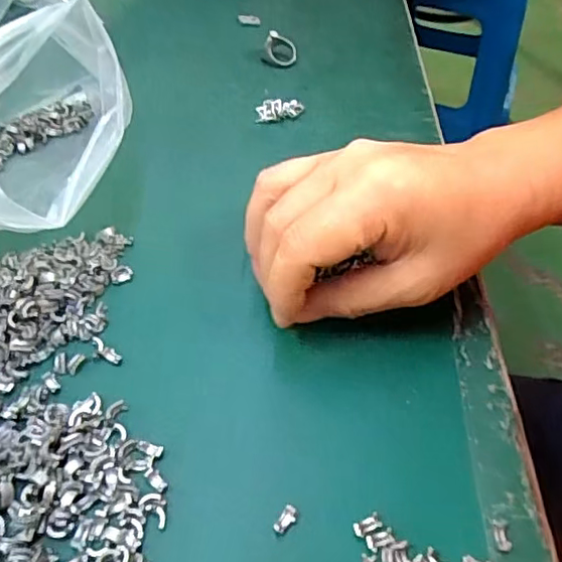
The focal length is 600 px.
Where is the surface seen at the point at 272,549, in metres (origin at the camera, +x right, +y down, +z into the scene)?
(-0.003, 0.094, 0.224)

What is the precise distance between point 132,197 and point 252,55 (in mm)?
160

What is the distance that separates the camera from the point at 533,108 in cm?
158.9

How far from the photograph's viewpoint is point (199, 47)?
16.68 inches

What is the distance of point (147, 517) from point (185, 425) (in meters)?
0.04

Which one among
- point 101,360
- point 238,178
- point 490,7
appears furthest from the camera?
point 490,7

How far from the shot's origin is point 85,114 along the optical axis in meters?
0.37

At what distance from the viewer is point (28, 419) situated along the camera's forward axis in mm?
250

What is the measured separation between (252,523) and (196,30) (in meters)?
0.35

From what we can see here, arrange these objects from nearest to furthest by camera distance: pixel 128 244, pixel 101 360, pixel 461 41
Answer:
pixel 101 360
pixel 128 244
pixel 461 41

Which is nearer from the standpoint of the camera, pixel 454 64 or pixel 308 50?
pixel 308 50

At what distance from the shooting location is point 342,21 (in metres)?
0.46

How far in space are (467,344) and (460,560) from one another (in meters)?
0.09

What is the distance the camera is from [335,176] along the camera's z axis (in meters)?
0.23

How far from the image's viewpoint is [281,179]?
25.6cm

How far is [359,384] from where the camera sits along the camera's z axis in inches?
10.44

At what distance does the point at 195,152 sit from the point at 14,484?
0.20 meters

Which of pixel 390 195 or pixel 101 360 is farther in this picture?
pixel 101 360

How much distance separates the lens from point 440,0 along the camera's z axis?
107.3 cm

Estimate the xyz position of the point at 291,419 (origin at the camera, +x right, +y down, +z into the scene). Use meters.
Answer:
(0.005, 0.056, 0.256)

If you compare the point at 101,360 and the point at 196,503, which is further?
the point at 101,360

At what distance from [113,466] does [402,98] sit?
28.7 cm

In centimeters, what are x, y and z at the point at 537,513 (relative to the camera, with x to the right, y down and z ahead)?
(9.7, 8.6, 23.2)
